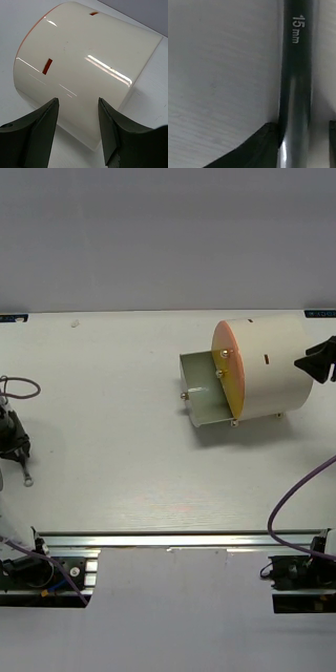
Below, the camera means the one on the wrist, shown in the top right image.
depth from camera for the silver wrench at (296, 39)
0.107m
How much extra distance from the camera does the surface at (179, 86) have compared with the surface at (219, 164)?
0.036m
Which is farther from the spot the photo was taken from, the surface at (179, 147) or the surface at (226, 52)?
the surface at (179, 147)
Judging by depth only, is the surface at (193, 131) nearer to the viewer than the surface at (203, 8)?
no
I'd like the distance from the camera to the surface at (333, 61).
0.114m
How far do you reckon the silver wrench at (296, 39) is from the surface at (179, 147)?
0.082m
Judging from the image, how far is the surface at (193, 131) from the surface at (226, 52)?
0.047m
